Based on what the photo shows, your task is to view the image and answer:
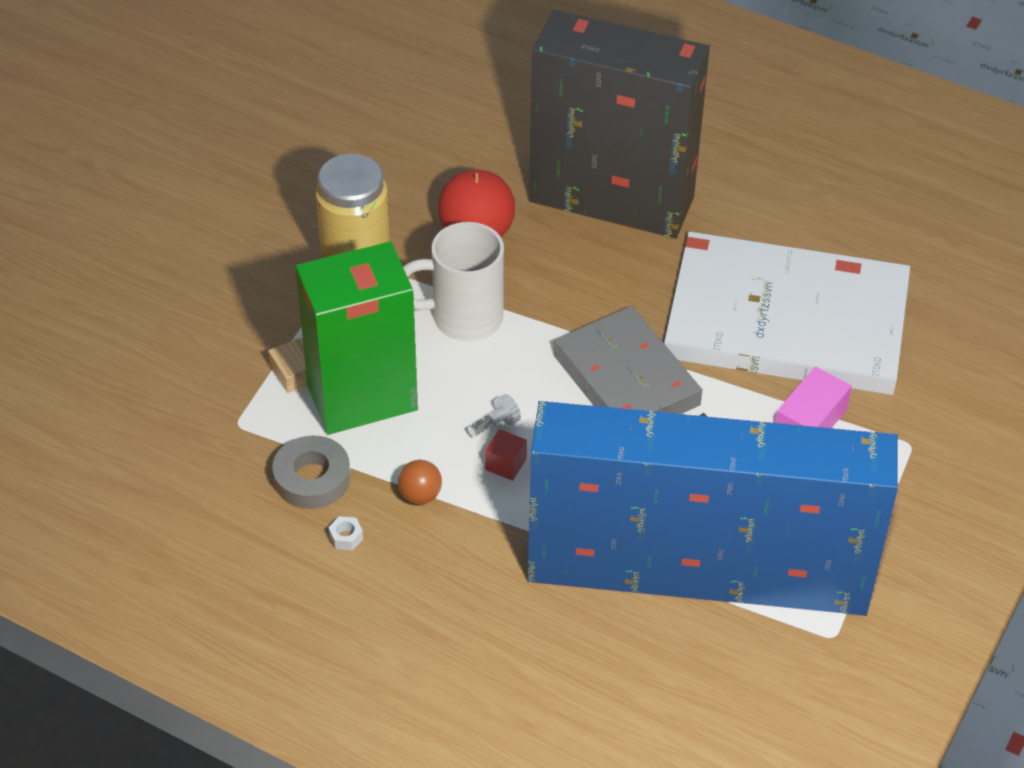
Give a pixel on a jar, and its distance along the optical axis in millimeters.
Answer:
(351, 204), 1947 millimeters

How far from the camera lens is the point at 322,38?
2.271 m

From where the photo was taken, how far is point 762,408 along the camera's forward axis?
6.361 feet

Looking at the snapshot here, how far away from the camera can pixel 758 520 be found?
67.17 inches

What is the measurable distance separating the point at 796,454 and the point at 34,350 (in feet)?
2.450

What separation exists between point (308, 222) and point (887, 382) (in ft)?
1.940

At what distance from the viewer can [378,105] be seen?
2203 millimetres

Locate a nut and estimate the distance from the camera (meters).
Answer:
(345,526), 1.840 meters

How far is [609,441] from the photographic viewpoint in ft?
5.513

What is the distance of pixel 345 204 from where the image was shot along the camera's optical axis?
1.947m

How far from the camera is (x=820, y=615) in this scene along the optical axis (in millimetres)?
1791

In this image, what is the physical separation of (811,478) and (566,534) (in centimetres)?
21.8

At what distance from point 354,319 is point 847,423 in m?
0.468

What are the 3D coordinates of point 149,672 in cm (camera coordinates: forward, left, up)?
(174.9, 30.2, -24.0)

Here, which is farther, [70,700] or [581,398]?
[581,398]

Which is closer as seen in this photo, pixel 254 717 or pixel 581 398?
pixel 254 717

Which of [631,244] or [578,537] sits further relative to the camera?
[631,244]

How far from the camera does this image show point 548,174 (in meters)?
2.073

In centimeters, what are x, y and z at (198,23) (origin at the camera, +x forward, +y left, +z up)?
(228.5, 34.1, 39.2)
